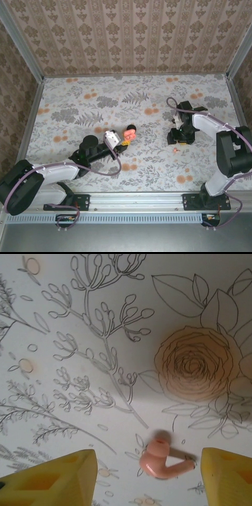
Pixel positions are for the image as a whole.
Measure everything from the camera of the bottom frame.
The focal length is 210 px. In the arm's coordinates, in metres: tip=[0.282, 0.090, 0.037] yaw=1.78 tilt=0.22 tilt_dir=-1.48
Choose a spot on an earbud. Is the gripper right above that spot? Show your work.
Earbud: pixel (161, 461)
Going straight down, the gripper lands at: (158, 422)
Error right in the image ≈ 0.004 m
Error up in the image ≈ -0.018 m
Image right, in the arm's axes = (cos(yaw), sin(yaw)) = (cos(1.78), sin(1.78)) = (-0.208, 0.978)
Image up, in the arm's axes = (-sin(yaw), cos(yaw)) = (-0.978, -0.208)
Move = error right × image right + error up × image up = 0.004 × (-0.208, 0.978) + (-0.018) × (-0.978, -0.208) = (0.017, 0.008) m
Target = tip + move = (0.282, 0.090) + (0.017, 0.008) = (0.299, 0.098) m
Length of the move = √(0.017² + 0.008²) = 0.019 m
Lined up (within 0.02 m)? 0.019 < 0.02, so yes
